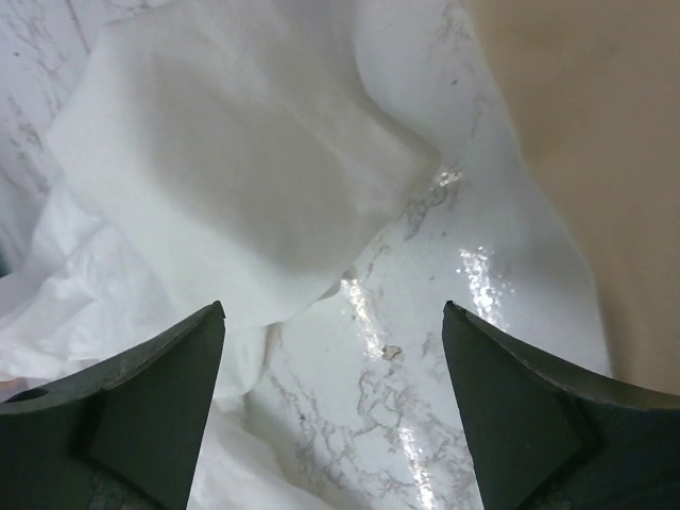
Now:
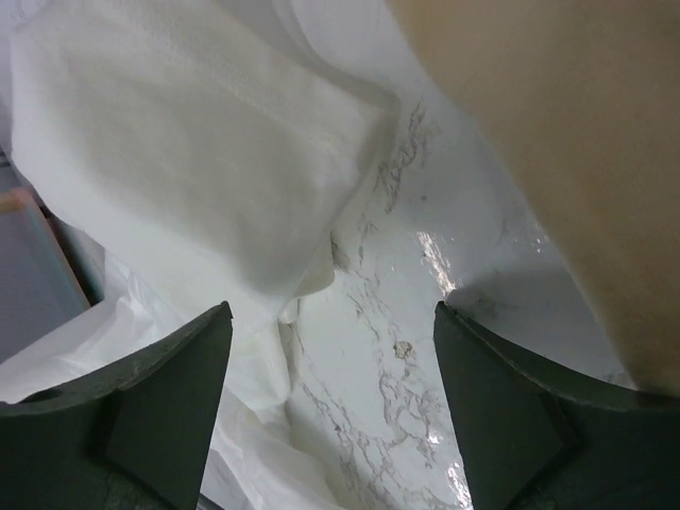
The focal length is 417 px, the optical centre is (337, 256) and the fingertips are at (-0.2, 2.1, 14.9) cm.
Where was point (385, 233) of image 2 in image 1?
[398, 255]
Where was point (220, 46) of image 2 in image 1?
[294, 75]
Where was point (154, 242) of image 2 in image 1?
[191, 240]
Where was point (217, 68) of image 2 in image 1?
[287, 94]
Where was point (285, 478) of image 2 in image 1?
[246, 463]
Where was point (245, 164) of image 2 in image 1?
[297, 182]
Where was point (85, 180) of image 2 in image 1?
[144, 174]
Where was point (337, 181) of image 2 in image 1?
[378, 210]
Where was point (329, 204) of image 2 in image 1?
[367, 229]
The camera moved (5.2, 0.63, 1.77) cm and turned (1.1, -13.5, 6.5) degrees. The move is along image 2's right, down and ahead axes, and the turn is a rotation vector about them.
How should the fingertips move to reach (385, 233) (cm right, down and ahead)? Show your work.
Same point in image 1: (398, 255)
Lens distortion: small
Without the rotation = (398, 255) rotated by (-1.1, 13.5, -6.5) degrees = (504, 250)
Shift in x = 504 - 385 = 119 px
Pixels from centre = 504 - 337 = 167 px
Depth = (focal length * move right - pixels from centre * move ahead) / shift = (417 * 5.2 - 167 * 1.77) / 119 = (2168.4 - 295.59) / 119 = 1872.81 / 119 = 15.7 cm
Right of the camera = (x - centre x) * depth / focal length = (385 - 337) * 15.7 / 417 = 1.8 cm
Down from the camera = (y - centre y) * depth / focal length = (233 - 256) * 15.7 / 417 = -0.9 cm
From the fingertips = (right, down, depth) - fingertips = (1.8, -0.9, 15.7) - (-0.2, 2.1, 14.9) = (2.0, -3.0, 0.8) cm
Between the fingers? no
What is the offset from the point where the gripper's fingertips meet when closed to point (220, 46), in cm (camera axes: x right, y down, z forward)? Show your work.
Same point in image 1: (294, 75)
Lens distortion: small
Without the rotation = (294, 75) rotated by (-1.1, 13.5, -6.5) degrees = (373, 85)
Shift in x = 373 - 220 = 153 px
Pixels from centre = 373 - 337 = 36 px
Depth = (focal length * move right - pixels from centre * move ahead) / shift = (417 * 5.2 - 36 * 1.77) / 153 = (2168.4 - 63.72) / 153 = 2104.68 / 153 = 13.8 cm
Right of the camera = (x - centre x) * depth / focal length = (220 - 337) * 13.8 / 417 = -3.9 cm
Down from the camera = (y - centre y) * depth / focal length = (46 - 256) * 13.8 / 417 = -6.9 cm
From the fingertips = (right, down, depth) - fingertips = (-3.9, -6.9, 13.8) - (-0.2, 2.1, 14.9) = (-3.7, -9.0, -1.1) cm
Between the fingers? no
